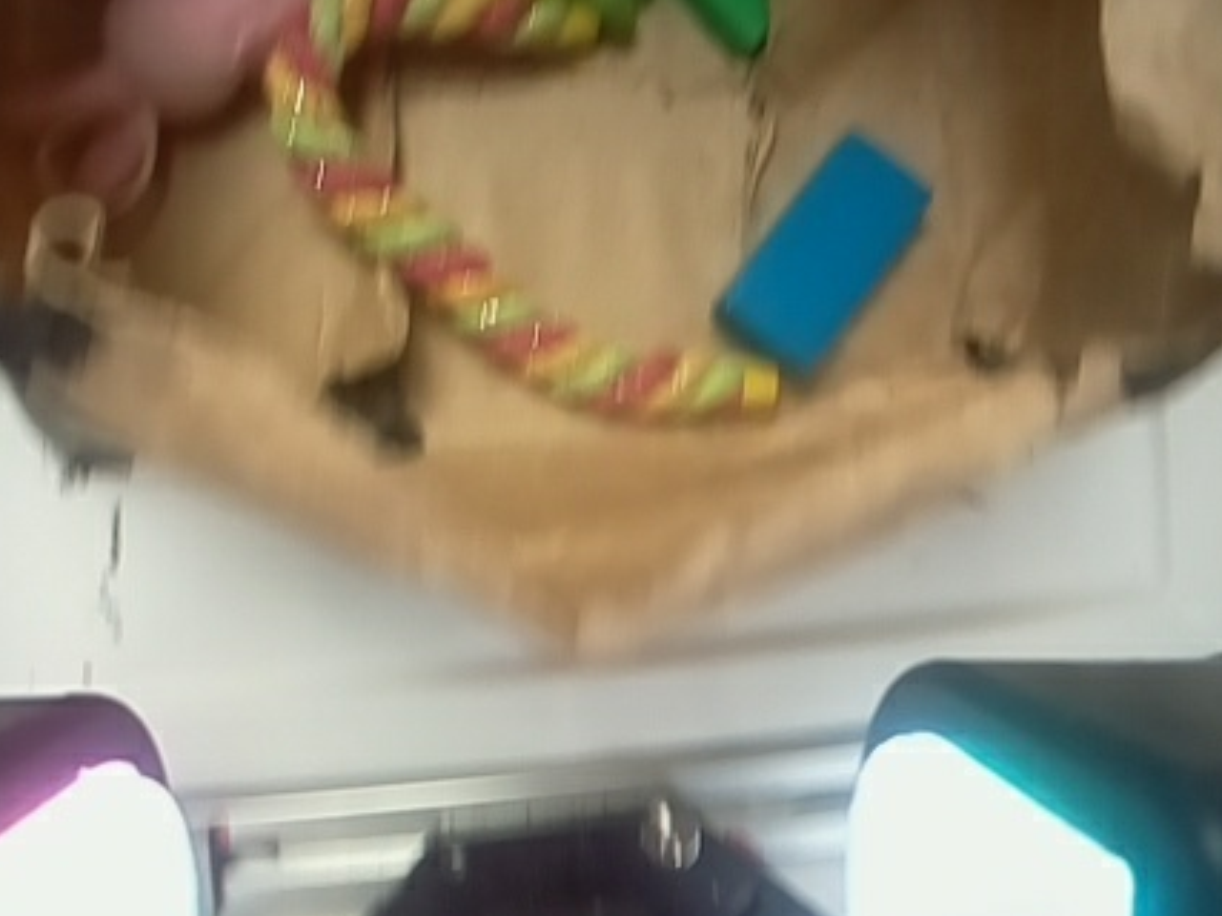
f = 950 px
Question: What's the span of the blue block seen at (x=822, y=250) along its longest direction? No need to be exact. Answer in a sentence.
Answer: At full length, the blue block seen at (x=822, y=250) measures close to 7 cm.

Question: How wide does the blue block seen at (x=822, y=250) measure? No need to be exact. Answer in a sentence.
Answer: From the image, the width of the blue block seen at (x=822, y=250) is estimated at 3 cm.

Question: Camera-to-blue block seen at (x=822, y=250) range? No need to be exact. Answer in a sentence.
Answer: Judging by eye, the blue block seen at (x=822, y=250) is 25 cm from the camera.

